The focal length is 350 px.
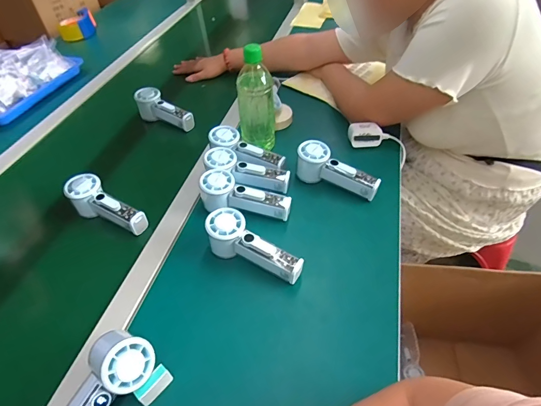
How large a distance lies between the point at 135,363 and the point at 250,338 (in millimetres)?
143

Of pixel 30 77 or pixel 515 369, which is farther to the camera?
pixel 515 369

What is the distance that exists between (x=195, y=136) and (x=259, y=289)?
42.7 centimetres

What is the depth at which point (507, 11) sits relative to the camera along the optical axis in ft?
1.69

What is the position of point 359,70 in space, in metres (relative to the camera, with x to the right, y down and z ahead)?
(0.238, -0.355, 0.941)

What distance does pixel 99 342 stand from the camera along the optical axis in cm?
42.6

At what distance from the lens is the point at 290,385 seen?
42.4 cm

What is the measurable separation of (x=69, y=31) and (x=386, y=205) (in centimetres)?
118.9

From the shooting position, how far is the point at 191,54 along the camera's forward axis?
1520mm

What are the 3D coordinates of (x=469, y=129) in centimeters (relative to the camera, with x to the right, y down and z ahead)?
(39.2, -14.4, 69.1)

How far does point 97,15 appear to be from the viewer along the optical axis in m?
1.80

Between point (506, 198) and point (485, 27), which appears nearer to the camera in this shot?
point (485, 27)

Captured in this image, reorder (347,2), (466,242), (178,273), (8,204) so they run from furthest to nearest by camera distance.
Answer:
1. (8,204)
2. (466,242)
3. (347,2)
4. (178,273)

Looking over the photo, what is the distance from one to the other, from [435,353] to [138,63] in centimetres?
157.3

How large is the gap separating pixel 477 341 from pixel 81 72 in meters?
1.44

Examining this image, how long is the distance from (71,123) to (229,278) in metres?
1.20

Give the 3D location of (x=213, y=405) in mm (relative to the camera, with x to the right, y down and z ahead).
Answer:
(-66, 236, 411)

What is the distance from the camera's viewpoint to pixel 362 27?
0.70m

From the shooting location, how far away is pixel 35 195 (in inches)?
49.71

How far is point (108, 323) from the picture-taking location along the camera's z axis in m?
0.46

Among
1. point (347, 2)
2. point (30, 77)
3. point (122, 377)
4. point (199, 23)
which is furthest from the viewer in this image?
point (199, 23)

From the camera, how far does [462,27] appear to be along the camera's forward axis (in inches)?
21.48

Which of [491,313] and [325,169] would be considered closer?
[325,169]
